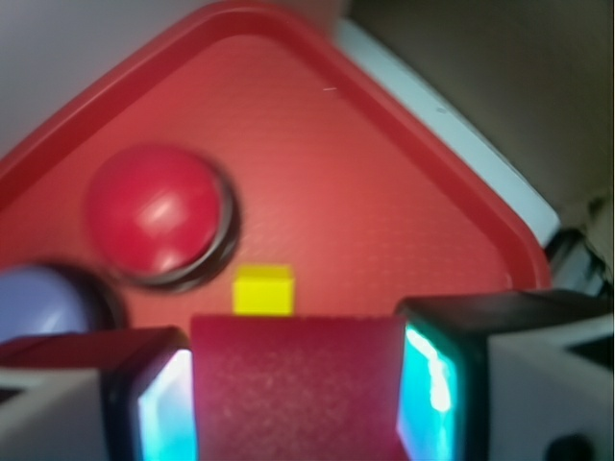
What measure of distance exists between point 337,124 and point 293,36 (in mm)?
69

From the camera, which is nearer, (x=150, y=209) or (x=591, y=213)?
(x=150, y=209)

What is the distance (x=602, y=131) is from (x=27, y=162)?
0.35 meters

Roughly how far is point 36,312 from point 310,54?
0.734 feet

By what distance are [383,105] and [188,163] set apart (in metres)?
0.13

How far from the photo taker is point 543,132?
0.19 metres

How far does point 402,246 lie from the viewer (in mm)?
201

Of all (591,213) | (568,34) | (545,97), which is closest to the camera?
(568,34)

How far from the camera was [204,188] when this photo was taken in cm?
16.3

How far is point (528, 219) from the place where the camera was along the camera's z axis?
219 mm

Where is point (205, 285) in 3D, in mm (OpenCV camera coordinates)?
(-52, 30, 188)

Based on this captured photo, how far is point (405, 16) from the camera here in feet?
0.67

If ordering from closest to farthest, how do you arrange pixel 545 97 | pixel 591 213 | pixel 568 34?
pixel 568 34, pixel 545 97, pixel 591 213

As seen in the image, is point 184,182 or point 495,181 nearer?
point 184,182

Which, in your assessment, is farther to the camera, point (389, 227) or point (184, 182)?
point (389, 227)

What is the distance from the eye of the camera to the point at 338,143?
0.21 meters

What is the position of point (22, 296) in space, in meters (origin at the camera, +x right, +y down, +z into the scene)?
(-0.134, 0.030, 0.147)

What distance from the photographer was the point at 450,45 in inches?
7.80

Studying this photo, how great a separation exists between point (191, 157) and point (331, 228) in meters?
0.09

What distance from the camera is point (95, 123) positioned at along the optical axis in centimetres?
19.9

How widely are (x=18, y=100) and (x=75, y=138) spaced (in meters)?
0.04

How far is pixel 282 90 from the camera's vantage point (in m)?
0.22

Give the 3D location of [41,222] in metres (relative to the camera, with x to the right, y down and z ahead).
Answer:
(-0.155, -0.008, 0.187)
